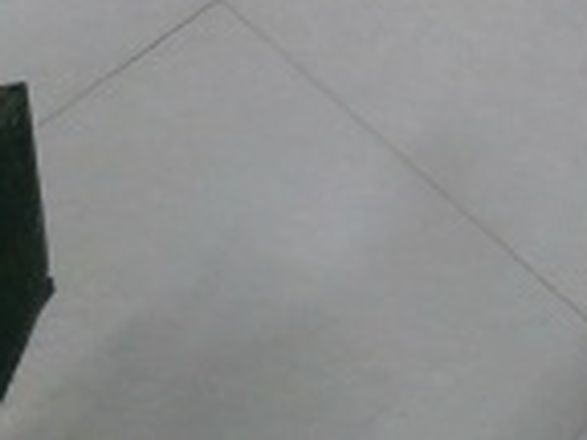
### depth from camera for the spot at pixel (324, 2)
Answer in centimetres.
15.9

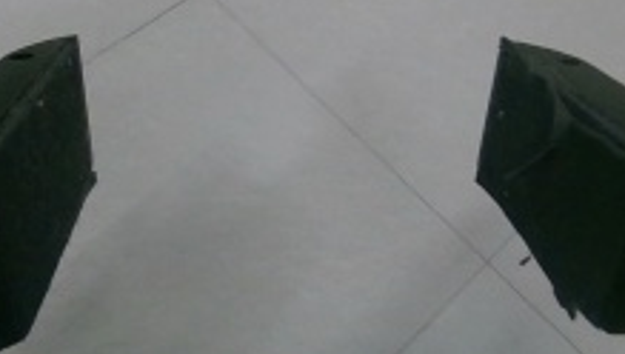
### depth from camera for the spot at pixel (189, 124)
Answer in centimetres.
13.7

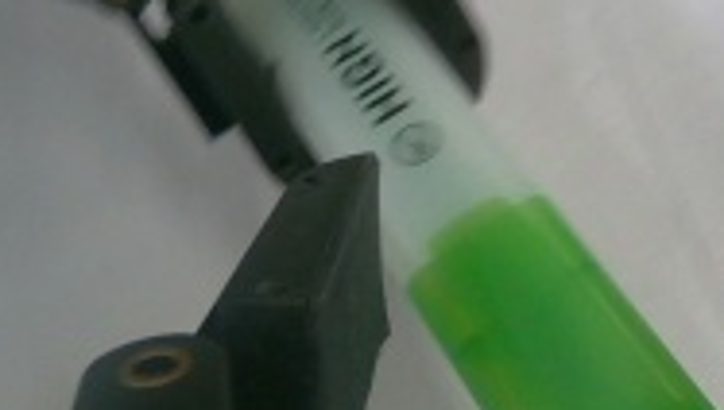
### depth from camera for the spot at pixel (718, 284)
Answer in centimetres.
17.2

